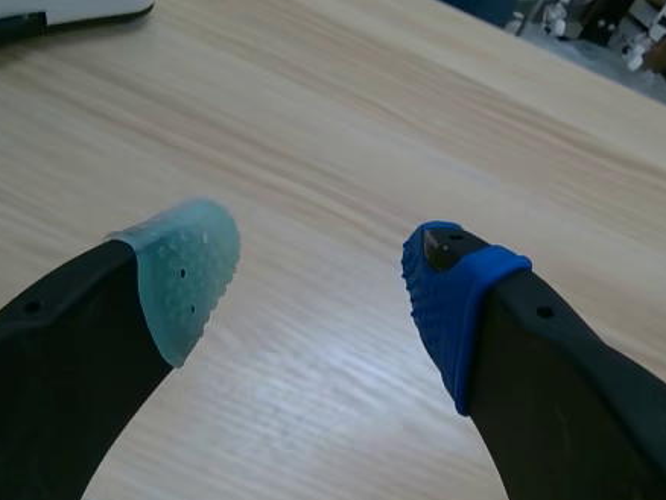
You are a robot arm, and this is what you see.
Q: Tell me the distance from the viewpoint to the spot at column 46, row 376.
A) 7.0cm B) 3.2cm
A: A
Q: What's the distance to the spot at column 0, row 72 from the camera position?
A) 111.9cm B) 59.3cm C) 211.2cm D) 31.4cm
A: D
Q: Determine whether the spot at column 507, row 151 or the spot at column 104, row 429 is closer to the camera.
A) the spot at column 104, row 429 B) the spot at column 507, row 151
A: A
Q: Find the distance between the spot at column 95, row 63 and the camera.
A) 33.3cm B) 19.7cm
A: A
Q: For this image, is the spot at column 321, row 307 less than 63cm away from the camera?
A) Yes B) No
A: A
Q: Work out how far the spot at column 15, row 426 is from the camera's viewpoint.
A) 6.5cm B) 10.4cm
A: A
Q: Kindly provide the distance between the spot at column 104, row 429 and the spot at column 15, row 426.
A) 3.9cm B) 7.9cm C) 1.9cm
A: C
